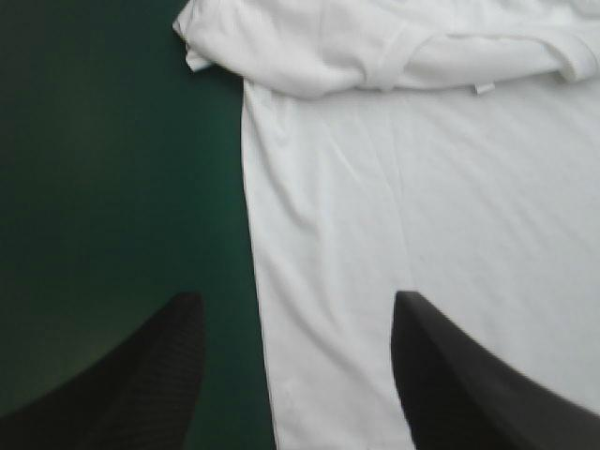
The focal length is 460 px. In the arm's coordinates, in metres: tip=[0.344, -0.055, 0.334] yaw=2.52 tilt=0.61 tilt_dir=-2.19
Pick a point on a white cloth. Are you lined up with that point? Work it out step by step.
White cloth: at (453, 194)
Where the gripper would land if it went straight down: (302, 320)
Gap right in the picture ≈ 0.127 m
Gap up in the picture ≈ 0.097 m
Picture right, in the arm's axes = (cos(yaw), sin(yaw)) = (cos(2.52), sin(2.52)) = (-0.813, 0.582)
Picture up, in the arm's axes = (-sin(yaw), cos(yaw)) = (-0.582, -0.813)
Move = gap right × picture right + gap up × picture up = 0.127 × (-0.813, 0.582) + 0.097 × (-0.582, -0.813) = (-0.160, -0.005) m
Goal = tip + move = (0.344, -0.055) + (-0.160, -0.005) = (0.184, -0.060) m
Length of the move = √((-0.160)² + (-0.005)²) = 0.160 m
Lined up (within 0.02 m)? 0.160 ≥ 0.02, so no
